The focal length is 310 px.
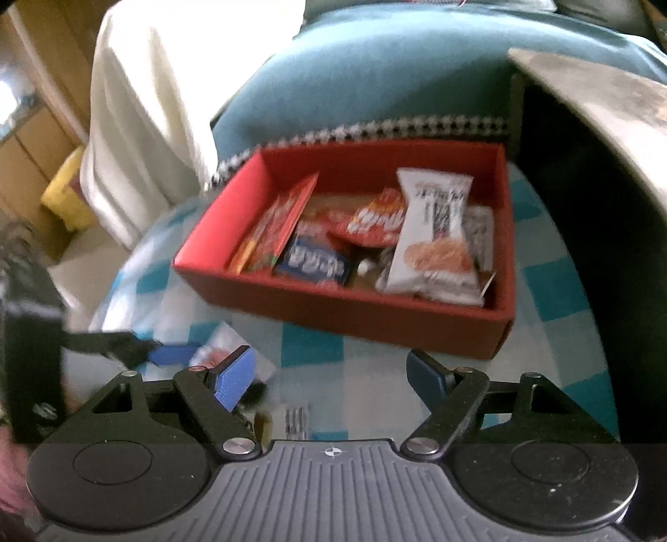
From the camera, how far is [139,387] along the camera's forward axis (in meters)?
0.07

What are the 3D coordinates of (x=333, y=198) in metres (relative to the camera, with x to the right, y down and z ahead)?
(0.000, -0.098, 0.358)

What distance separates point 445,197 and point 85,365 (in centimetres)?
29.8

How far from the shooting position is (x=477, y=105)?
0.922ft

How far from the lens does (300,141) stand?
33.0 centimetres

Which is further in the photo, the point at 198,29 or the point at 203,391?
the point at 198,29

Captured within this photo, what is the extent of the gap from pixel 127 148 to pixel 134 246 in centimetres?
22.6

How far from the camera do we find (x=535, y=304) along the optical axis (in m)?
0.22

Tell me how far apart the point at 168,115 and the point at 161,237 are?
7.12 inches

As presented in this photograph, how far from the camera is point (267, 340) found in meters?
0.27

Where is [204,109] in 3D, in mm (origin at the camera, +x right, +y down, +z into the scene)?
(-150, -201, 301)

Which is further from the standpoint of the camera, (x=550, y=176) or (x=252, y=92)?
(x=252, y=92)

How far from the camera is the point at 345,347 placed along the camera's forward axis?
0.25 meters

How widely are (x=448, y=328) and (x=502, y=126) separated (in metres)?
0.27

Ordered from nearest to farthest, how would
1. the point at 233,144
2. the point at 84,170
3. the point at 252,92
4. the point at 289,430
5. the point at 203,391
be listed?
the point at 203,391 → the point at 289,430 → the point at 252,92 → the point at 233,144 → the point at 84,170

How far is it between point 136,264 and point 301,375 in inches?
12.59

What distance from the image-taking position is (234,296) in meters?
0.27

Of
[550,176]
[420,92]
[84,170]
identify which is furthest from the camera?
[84,170]

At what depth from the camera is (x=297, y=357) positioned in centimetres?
25.4

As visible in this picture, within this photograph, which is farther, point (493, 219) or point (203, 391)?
point (493, 219)

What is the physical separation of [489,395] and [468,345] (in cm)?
12.8

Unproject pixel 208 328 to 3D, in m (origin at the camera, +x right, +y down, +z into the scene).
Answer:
(-0.126, 0.048, 0.296)

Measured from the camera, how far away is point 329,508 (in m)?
0.04
